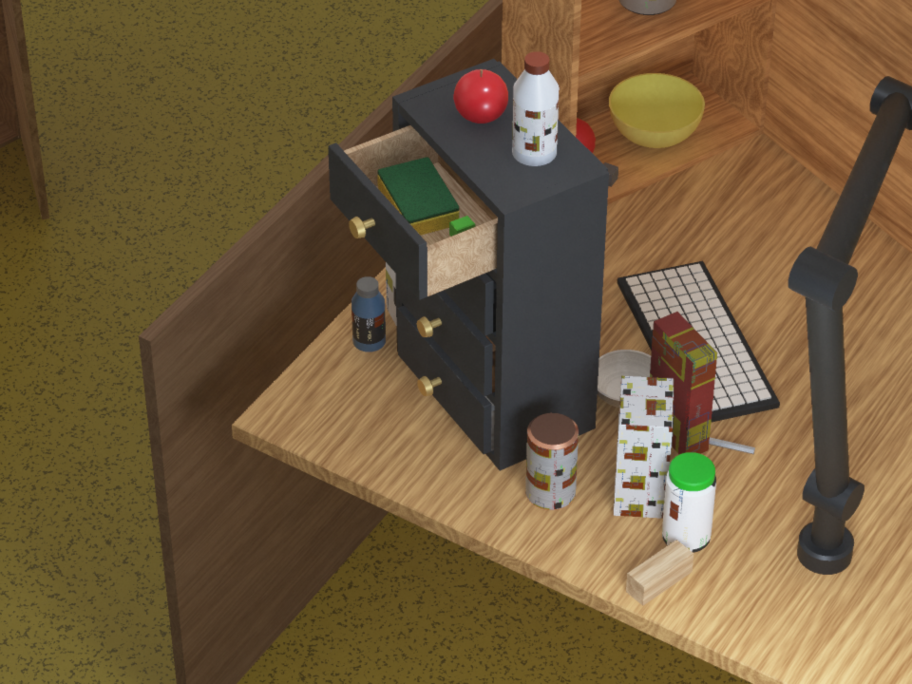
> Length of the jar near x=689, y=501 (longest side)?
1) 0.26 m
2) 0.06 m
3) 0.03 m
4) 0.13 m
4) 0.13 m
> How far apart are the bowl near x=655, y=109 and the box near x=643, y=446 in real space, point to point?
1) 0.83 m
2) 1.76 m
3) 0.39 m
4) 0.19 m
1) 0.83 m
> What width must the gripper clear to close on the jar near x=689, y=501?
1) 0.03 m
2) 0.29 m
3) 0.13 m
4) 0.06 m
4) 0.06 m
